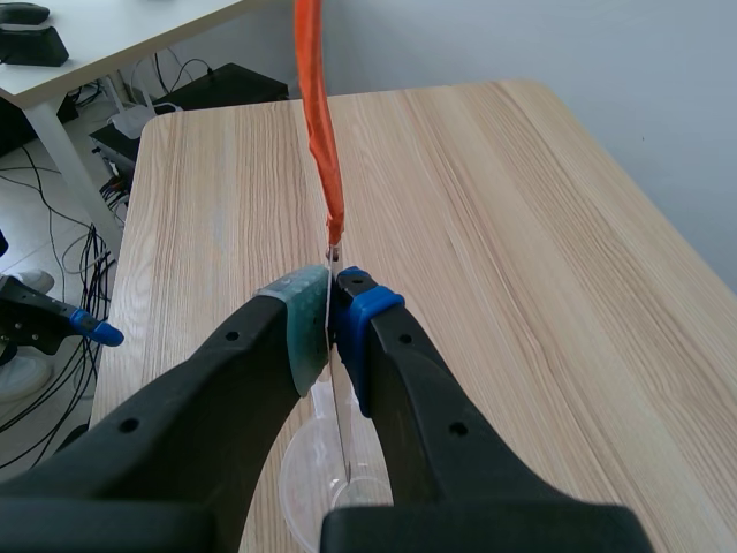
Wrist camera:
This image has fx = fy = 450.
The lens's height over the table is 354 mm.
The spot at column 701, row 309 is 0 mm above the table.
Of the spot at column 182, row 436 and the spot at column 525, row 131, the spot at column 525, row 131 is lower.
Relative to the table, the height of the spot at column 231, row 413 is 273 mm.
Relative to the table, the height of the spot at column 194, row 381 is 284 mm.
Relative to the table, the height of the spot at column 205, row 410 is 281 mm.
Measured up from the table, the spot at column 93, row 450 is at 292 mm.
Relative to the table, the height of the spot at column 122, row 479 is 294 mm.
